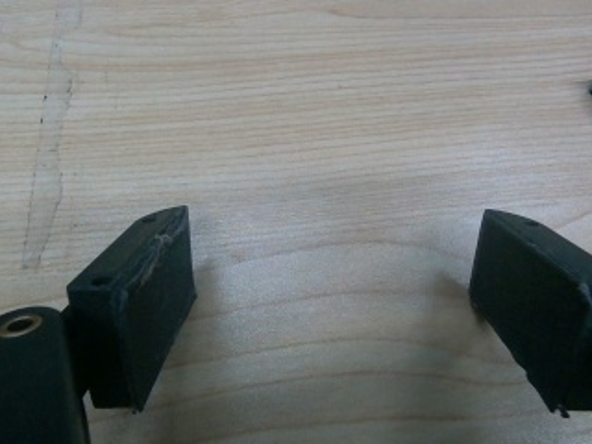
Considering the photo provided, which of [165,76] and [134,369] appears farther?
[165,76]

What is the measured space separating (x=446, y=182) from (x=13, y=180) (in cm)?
12.7

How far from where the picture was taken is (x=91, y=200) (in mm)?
114

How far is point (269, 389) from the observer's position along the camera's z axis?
91 millimetres

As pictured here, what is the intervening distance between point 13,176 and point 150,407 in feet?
0.264

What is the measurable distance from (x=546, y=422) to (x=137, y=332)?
0.088 m

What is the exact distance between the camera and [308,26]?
0.492 ft

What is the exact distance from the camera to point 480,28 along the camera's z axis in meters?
0.150

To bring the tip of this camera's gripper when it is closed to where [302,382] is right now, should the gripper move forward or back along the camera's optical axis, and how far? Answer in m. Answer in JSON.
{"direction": "back", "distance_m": 0.021}

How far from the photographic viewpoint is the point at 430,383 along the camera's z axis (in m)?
0.092

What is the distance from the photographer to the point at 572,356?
0.063 m

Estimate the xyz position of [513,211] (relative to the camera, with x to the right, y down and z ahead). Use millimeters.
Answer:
(62, -3, 113)

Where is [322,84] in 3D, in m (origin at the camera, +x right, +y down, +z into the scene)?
(0.009, -0.047, 0.136)

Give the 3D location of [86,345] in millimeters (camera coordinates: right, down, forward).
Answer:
(-32, 19, 61)

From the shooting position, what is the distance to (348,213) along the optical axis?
0.112 meters

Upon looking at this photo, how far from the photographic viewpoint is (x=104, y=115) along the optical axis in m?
0.129

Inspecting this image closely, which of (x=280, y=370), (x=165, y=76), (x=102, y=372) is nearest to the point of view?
(x=102, y=372)

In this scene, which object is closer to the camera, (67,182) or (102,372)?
(102,372)

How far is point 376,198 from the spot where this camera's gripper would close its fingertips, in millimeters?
19

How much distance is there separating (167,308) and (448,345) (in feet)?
0.215

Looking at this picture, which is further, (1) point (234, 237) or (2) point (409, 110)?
(2) point (409, 110)

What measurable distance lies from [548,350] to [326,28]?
0.422ft

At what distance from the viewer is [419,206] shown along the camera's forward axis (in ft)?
0.373

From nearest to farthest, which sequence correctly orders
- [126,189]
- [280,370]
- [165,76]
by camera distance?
[280,370], [126,189], [165,76]

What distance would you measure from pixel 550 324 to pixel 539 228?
0.067 feet

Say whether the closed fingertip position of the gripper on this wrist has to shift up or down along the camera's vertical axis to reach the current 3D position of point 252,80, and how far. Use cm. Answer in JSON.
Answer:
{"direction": "up", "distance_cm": 5.5}

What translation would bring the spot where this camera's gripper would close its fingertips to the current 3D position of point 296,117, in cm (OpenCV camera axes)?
(-1.0, -4.0, 1.6)
